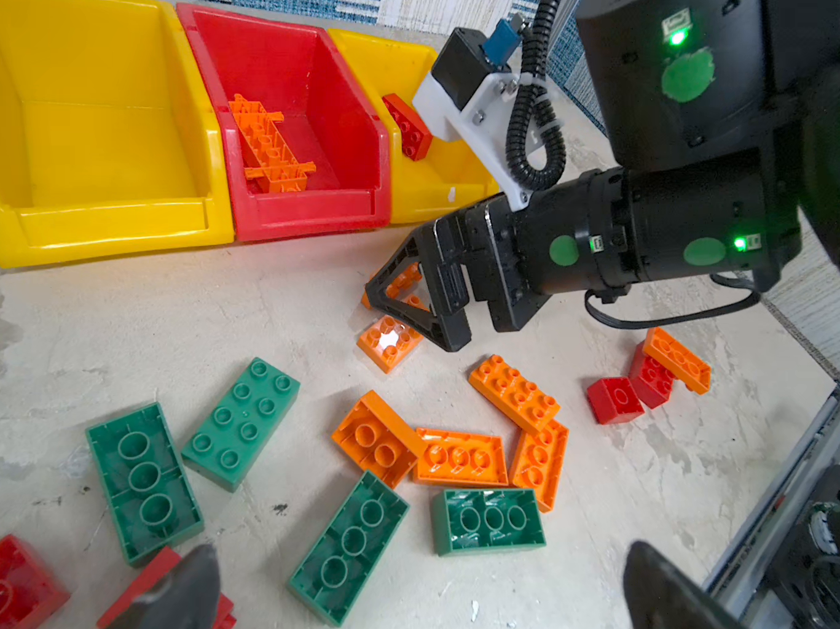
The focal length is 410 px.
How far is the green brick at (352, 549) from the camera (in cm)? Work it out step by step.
Actual size ≈ 3.1 cm
Opposite edges: (325, 531), (375, 565)
Size in pixels = √((375 - 325)² + (565 - 531)²) = 60 px
Distance from the camera = focal length · actual size / size in pixels = 410 · 3.1 / 60 = 21.2 cm
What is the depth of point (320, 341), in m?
0.294
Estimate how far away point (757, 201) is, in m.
0.159
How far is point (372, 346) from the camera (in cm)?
29.8
